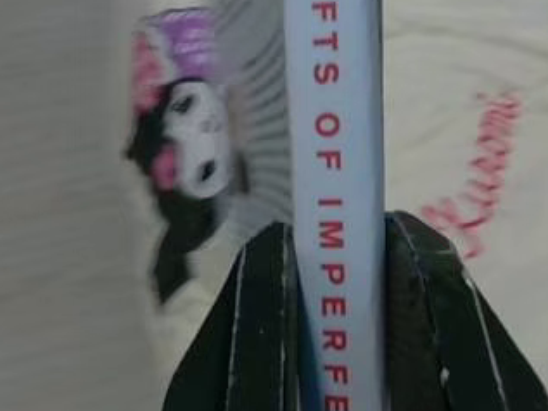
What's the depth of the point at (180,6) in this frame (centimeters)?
56.6

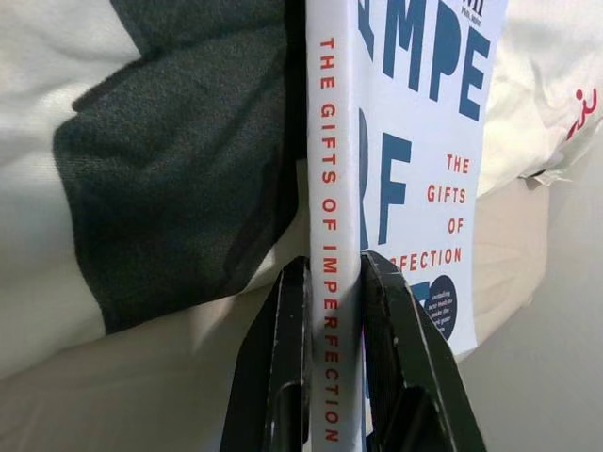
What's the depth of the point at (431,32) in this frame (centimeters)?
13.3

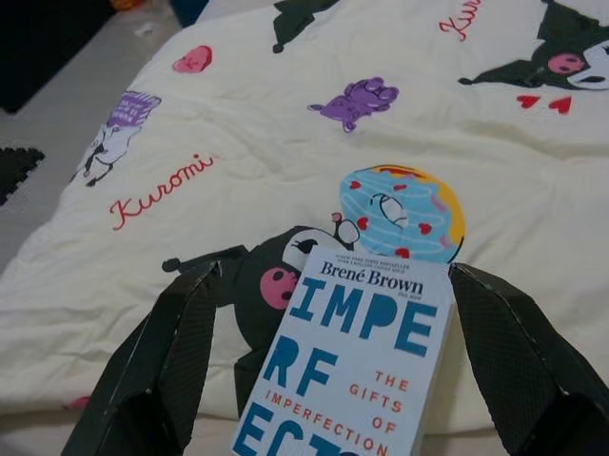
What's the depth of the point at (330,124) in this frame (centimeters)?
49.3

